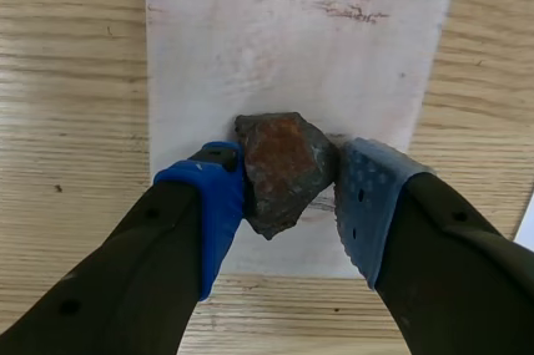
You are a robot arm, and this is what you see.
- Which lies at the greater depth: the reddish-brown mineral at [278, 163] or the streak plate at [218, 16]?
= reddish-brown mineral
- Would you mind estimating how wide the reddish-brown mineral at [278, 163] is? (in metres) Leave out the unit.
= 0.024
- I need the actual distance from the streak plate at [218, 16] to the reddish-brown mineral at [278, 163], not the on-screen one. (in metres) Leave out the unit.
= 0.042
